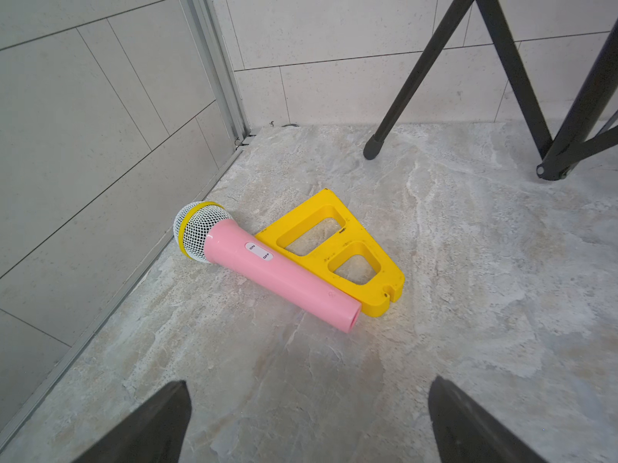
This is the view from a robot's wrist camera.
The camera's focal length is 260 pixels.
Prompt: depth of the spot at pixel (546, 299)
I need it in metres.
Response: 0.168

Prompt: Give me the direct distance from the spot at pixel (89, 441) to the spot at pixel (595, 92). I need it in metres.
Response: 0.399

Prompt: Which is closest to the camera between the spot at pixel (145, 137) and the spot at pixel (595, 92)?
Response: spot at pixel (595, 92)

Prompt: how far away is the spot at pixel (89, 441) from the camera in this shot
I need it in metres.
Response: 0.157

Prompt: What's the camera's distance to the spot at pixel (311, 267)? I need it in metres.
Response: 0.198

